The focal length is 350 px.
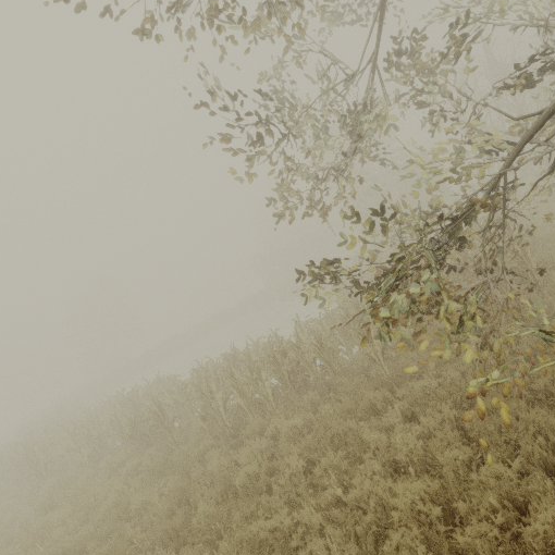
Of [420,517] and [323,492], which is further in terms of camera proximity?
[323,492]

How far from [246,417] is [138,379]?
2921 cm

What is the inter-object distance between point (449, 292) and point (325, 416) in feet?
12.8

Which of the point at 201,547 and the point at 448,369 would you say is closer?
the point at 201,547

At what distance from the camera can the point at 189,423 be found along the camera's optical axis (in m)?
12.1

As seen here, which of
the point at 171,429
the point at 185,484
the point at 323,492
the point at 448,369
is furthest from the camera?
the point at 171,429

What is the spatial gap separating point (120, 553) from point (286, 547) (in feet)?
10.5

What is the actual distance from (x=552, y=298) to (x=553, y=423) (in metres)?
4.00

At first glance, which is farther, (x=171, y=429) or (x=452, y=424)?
(x=171, y=429)

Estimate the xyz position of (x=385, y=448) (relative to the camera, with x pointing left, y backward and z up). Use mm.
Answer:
(-1774, -5771, -2786)

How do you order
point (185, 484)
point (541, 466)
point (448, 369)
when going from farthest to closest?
point (185, 484) → point (448, 369) → point (541, 466)

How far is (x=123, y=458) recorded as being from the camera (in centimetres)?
1178

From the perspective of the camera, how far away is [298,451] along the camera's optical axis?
274 inches

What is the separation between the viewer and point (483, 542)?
3490 millimetres

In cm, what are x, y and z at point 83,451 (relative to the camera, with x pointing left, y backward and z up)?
(706, -1324, -629)

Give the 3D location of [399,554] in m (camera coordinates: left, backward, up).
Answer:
(-1.33, -3.86, -2.98)

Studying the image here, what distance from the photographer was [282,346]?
9381mm

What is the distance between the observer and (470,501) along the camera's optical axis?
13.9 ft

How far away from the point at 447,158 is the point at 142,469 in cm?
1131

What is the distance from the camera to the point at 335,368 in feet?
30.6
